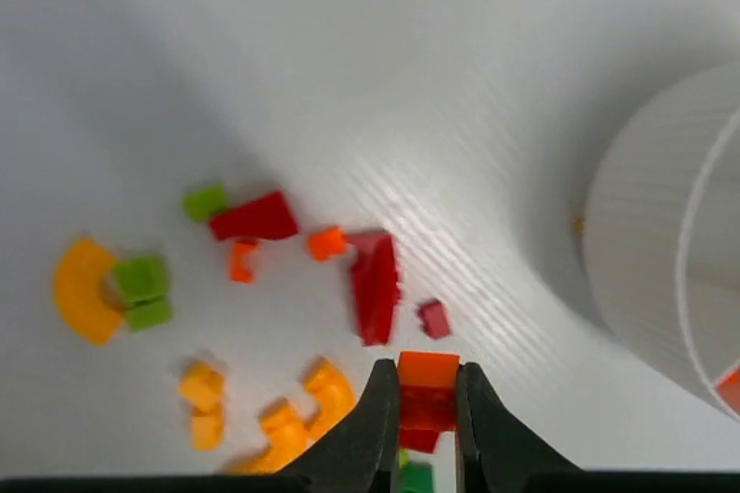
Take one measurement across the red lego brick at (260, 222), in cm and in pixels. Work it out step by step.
Physical span ≈ 3.0 cm
Edge pixels: (220, 240), (289, 210)
Span in the image = √((289 − 220)² + (240 − 210)²) = 75 px
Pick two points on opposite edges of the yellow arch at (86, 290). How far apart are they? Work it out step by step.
Physical span ≈ 4.2 cm
Edge pixels: (81, 238), (92, 342)
Span in the image = √((92 − 81)² + (342 − 238)²) = 105 px
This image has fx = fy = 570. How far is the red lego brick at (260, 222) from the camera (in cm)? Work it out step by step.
Distance = focal length × physical span / span in the image = 570 × 3.0 / 75 = 22.8 cm
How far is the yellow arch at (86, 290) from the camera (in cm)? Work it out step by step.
Distance = focal length × physical span / span in the image = 570 × 4.2 / 105 = 22.8 cm
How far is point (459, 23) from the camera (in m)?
0.240
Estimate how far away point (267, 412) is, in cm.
25.8
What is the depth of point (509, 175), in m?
0.259
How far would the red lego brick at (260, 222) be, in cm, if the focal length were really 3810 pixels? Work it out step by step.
Distance = focal length × physical span / span in the image = 3810 × 3.0 / 75 = 152.4 cm
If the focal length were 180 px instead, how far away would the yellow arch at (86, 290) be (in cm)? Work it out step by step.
Distance = focal length × physical span / span in the image = 180 × 4.2 / 105 = 7.2 cm
